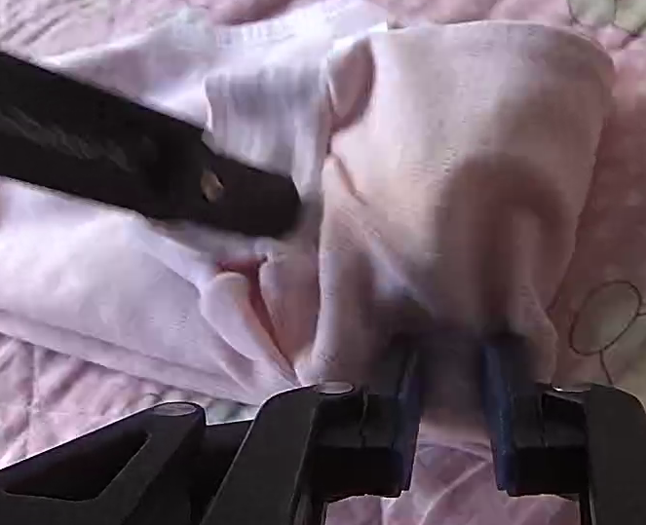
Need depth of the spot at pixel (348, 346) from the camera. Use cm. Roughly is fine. Depth: 13 centimetres.
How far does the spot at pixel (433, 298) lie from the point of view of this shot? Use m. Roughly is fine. It's 0.13 metres away.
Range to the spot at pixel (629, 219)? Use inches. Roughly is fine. Its depth is about 7 inches.
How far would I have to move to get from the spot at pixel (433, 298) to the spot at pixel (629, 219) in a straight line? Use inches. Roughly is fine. Roughly 3 inches.
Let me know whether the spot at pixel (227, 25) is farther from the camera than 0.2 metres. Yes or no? yes
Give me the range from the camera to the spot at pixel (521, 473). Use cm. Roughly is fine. About 9 centimetres.
